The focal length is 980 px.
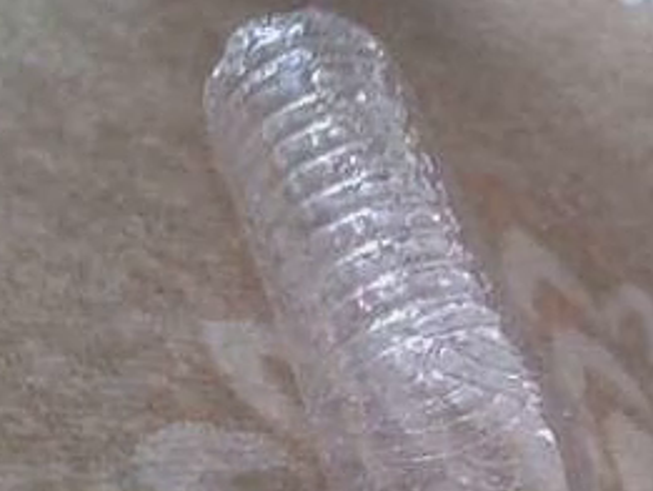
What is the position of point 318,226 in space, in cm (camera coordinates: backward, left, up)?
(-28.3, 0.1, 0.5)

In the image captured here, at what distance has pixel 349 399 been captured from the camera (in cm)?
25.4

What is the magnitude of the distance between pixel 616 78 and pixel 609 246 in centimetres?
17.6

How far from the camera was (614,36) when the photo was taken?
0.605 meters

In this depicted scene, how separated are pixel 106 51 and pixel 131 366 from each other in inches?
5.31

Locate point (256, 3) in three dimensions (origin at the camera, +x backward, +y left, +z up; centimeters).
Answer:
(-42.2, 2.7, 9.8)

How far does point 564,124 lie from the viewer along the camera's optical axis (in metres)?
0.485

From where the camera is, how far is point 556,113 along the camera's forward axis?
0.487m

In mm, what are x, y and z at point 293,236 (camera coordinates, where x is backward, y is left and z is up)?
(-285, 9, 2)

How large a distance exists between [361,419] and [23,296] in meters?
0.091

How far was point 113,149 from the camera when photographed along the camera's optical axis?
31.7cm

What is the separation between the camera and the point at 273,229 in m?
0.291

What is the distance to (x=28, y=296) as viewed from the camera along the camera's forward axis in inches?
10.24

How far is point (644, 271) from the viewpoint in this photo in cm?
42.0

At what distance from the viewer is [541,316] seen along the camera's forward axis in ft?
1.175

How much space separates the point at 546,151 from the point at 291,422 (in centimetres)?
23.7
